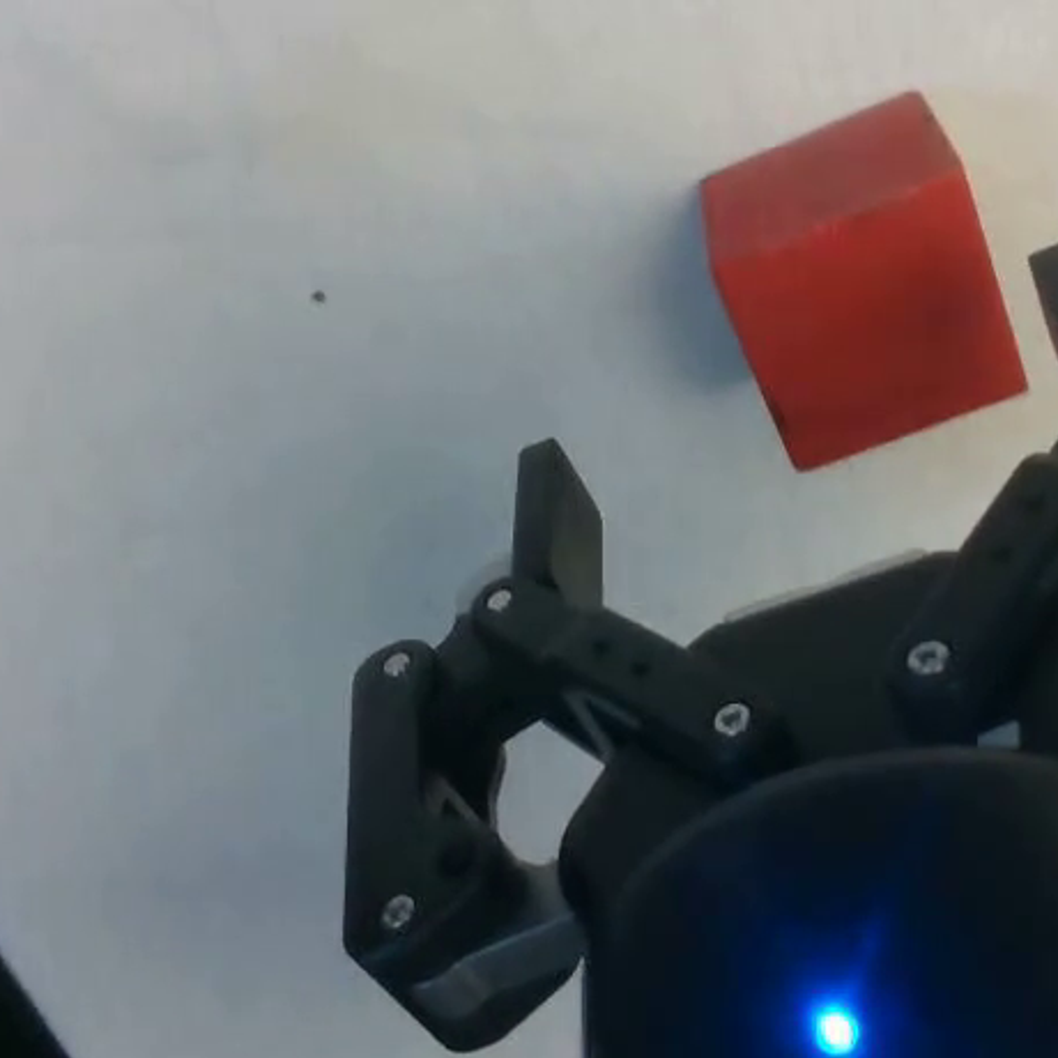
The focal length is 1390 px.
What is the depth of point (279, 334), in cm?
32.2
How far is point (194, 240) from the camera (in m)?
0.310
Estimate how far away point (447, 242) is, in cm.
31.0
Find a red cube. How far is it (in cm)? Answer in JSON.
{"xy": [863, 277], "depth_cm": 25.9}
